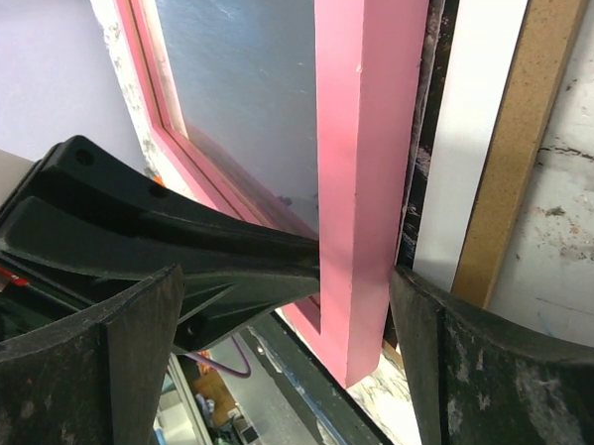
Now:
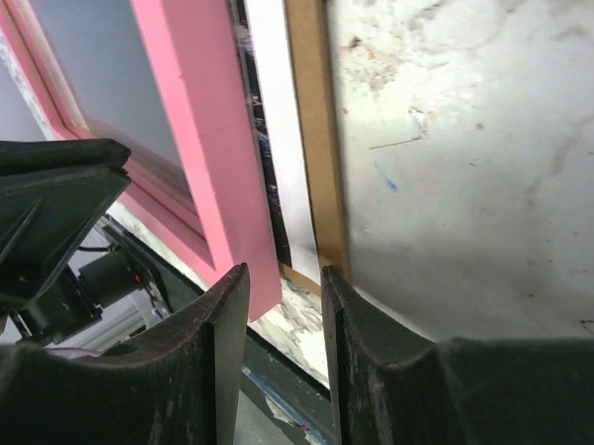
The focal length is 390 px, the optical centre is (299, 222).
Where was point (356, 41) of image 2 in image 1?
[559, 211]
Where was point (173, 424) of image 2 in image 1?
on the gripper
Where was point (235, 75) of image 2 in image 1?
[400, 187]
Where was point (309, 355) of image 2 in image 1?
[384, 412]
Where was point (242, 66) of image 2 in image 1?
[408, 179]
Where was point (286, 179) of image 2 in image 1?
hidden
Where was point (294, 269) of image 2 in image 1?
[396, 350]
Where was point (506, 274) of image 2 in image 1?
out of view
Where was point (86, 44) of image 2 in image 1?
[214, 75]
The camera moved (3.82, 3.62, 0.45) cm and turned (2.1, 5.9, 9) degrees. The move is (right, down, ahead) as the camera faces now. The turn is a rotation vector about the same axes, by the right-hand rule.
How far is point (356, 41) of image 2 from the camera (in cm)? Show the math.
Same point in image 1: (559, 211)
Lens distortion: small
Corrected for the turn = (559, 211) rotated by (-2.1, -5.9, -9) degrees = (501, 190)
Shift in y = 190 - 41 = 149 px
Pixels from centre = 190 - 222 = -32 px
Depth = (focal length × move down - pixels from centre × move ahead) / shift = (390 × 3.62 - (-32) × 0.45) / 149 = (1411.8 - (-14.4)) / 149 = 1426.2 / 149 = 9.6 cm
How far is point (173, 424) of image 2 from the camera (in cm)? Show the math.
Same point in image 1: it moves with the camera, so can't triangulate
Depth ≈ 6.4 cm
